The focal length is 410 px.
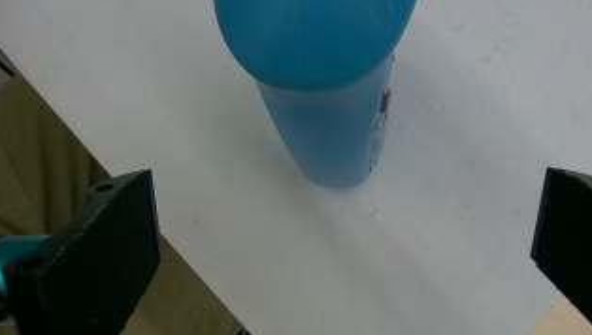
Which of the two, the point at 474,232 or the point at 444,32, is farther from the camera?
the point at 444,32

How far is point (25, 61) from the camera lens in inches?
11.61

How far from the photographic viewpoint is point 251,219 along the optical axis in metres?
0.251

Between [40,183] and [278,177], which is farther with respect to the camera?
[40,183]

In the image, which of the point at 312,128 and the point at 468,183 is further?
the point at 468,183

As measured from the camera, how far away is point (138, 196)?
9.1 cm

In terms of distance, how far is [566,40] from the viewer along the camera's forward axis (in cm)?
24.8

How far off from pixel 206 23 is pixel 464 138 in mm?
186

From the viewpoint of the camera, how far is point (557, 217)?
91 mm

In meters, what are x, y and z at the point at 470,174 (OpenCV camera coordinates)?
(0.103, 0.004, 0.240)

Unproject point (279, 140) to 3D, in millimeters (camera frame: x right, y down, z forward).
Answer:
(-10, -17, 258)

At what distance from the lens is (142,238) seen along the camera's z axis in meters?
0.093

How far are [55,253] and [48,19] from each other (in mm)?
302

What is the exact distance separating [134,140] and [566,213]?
0.814ft

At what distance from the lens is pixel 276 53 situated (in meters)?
0.097

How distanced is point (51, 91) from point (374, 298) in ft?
0.841

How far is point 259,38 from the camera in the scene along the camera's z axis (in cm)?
9.7

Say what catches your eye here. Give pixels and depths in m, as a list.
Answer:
- bottle [323,27]: 0.091 m
